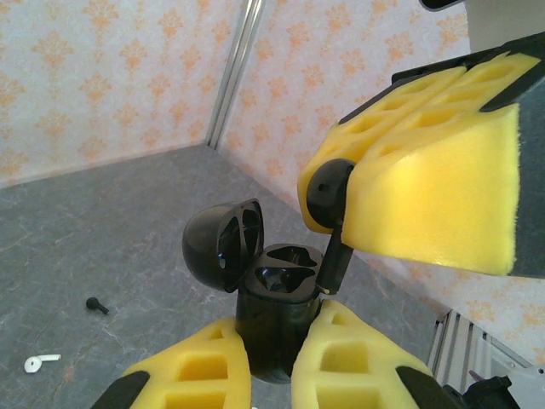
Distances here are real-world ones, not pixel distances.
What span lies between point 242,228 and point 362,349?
1.64 inches

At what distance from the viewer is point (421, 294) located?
2.472ft

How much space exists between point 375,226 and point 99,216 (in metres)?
0.598

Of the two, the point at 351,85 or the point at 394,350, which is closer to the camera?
the point at 394,350

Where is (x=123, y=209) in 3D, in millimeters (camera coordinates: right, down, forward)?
(-266, 7, 610)

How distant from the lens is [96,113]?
626mm

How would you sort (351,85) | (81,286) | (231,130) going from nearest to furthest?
(81,286) < (351,85) < (231,130)

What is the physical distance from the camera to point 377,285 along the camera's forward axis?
2.305 feet

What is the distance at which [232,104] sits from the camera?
2.887ft

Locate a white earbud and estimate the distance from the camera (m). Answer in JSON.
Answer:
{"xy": [35, 365], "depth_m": 0.366}

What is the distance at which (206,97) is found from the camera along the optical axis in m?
0.842

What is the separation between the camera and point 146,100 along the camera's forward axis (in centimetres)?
70.0

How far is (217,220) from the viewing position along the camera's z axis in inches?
3.21

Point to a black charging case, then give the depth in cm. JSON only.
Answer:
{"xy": [281, 285], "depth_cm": 9.1}

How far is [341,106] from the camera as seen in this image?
0.732m

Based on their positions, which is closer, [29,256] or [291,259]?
[291,259]

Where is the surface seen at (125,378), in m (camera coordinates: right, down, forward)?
(-0.027, 0.032, 0.062)

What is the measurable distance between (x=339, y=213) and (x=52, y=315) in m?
0.471

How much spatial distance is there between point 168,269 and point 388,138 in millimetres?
516
